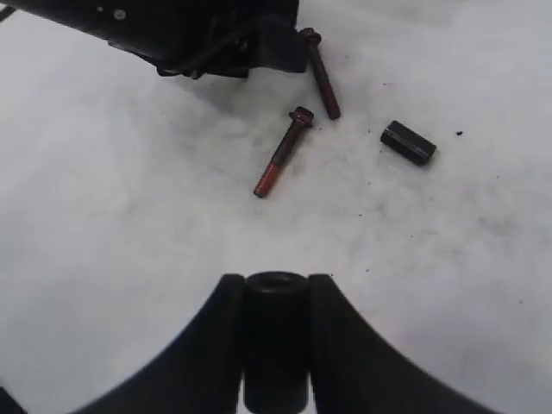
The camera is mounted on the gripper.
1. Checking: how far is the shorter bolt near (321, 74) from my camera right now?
319 millimetres
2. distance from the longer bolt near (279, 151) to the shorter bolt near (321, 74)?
67 millimetres
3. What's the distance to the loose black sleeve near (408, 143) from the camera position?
285 millimetres
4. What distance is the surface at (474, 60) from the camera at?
305 millimetres
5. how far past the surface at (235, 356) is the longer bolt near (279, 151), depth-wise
216 millimetres
